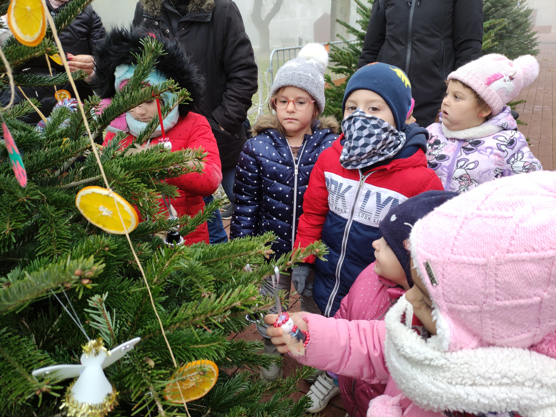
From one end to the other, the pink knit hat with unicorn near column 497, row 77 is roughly 0.9 ft.
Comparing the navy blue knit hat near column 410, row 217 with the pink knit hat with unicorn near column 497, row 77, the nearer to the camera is the navy blue knit hat.
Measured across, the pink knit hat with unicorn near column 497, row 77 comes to 0.6 ft.
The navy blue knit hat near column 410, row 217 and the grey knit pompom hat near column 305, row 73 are 2.2 ft apart.
